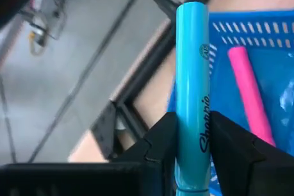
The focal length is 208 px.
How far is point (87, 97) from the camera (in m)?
1.902
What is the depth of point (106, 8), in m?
2.005
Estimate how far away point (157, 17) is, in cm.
157.0
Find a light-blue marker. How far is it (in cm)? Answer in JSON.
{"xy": [192, 78], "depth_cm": 9.5}
